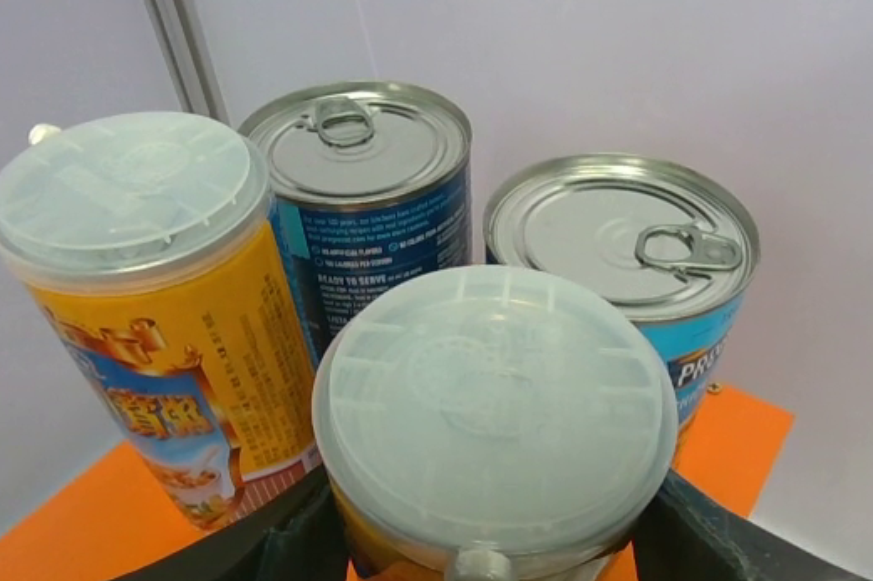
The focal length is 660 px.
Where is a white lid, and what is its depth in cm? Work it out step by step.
Pixel: (496, 412)
Endpoints: (314, 411), (676, 411)
Span in pixels = 676 − 314 = 362 px
True span ≈ 6.1 cm
Depth = focal length × true span / span in pixels = 660 × 6.1 / 362 = 11.1 cm
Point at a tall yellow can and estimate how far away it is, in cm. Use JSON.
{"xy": [128, 220], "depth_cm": 14.5}
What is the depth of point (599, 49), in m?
0.415
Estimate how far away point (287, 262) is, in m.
0.181
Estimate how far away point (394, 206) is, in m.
0.210
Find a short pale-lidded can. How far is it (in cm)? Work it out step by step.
Pixel: (645, 231)
Endpoints: (542, 162), (724, 338)
Span in pixels = √((724 − 542)² + (338 − 162)²) = 253 px
True span ≈ 8.4 cm
Depth = focal length × true span / span in pixels = 660 × 8.4 / 253 = 21.9 cm
